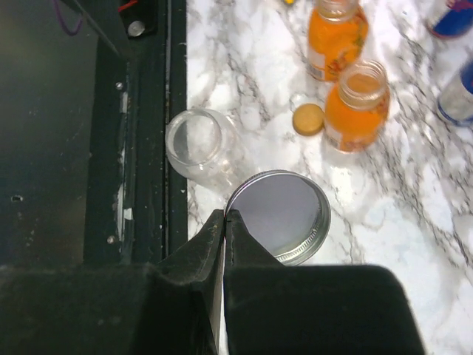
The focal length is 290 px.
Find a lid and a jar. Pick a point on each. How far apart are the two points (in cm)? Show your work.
Lid: pixel (283, 207), depth: about 14.8 cm
Jar: pixel (357, 105), depth: about 25.6 cm
Difference across the image: about 11.5 cm
Depth difference = 25.6 - 14.8 = 10.8 cm
Total distance = sqrt(difference across the image^2 + depth difference^2) = sqrt(11.5^2 + 10.8^2) = 15.8 cm
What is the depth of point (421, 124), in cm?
33.5
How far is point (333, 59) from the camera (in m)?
0.33
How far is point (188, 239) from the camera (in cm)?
37.5
